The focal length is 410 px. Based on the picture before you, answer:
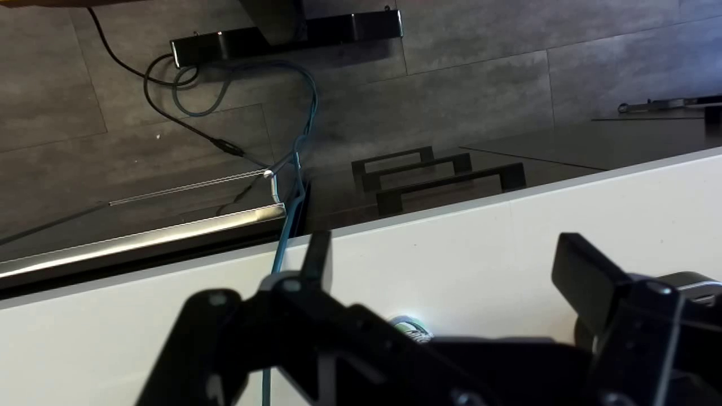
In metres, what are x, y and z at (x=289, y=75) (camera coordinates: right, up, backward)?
(-0.276, 0.479, -1.528)

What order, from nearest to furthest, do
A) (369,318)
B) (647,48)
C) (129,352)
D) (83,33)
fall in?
(369,318) → (129,352) → (83,33) → (647,48)

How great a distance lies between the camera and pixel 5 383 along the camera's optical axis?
508 mm

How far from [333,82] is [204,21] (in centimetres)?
49.9

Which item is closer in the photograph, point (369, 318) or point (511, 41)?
point (369, 318)

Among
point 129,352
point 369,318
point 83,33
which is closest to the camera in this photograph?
point 369,318

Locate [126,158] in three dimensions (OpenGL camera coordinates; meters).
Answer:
(-0.881, 0.171, -1.535)

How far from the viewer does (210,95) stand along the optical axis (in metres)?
1.52

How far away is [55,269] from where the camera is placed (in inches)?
22.90

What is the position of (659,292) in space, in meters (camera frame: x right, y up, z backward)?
(0.081, -0.024, -0.113)

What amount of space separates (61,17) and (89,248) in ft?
4.21

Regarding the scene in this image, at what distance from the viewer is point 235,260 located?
50.8cm

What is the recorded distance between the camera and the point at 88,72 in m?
1.48

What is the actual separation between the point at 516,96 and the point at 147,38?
137.8 centimetres

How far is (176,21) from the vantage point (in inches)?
57.85

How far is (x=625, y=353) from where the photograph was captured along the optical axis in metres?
0.08

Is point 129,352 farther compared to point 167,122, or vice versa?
point 167,122

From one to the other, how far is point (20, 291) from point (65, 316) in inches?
5.69

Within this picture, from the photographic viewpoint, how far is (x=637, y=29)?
1.61 metres

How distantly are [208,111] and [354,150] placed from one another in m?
0.56

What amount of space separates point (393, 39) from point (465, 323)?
1251mm

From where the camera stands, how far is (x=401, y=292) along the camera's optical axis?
0.53 m
